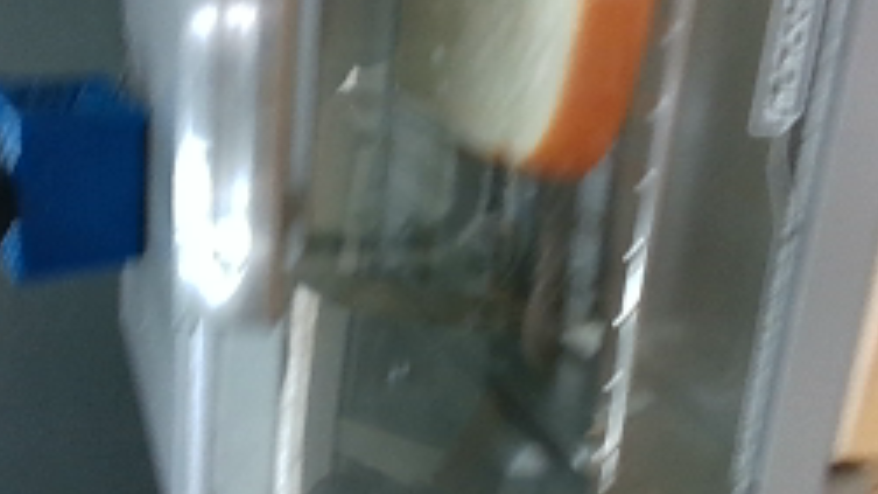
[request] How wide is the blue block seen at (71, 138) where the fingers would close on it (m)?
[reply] 0.038 m.
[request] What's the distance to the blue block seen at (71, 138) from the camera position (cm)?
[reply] 31.8 cm.
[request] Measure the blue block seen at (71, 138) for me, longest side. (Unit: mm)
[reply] 63 mm.
